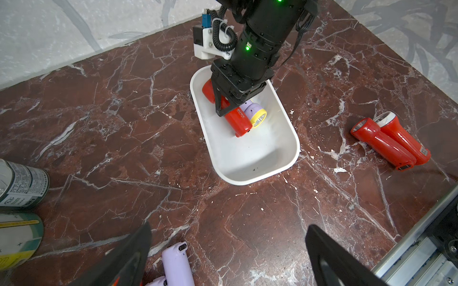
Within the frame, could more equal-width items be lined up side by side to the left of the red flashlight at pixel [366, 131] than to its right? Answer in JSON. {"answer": "yes"}
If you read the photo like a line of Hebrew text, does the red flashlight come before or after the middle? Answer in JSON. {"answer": "before"}
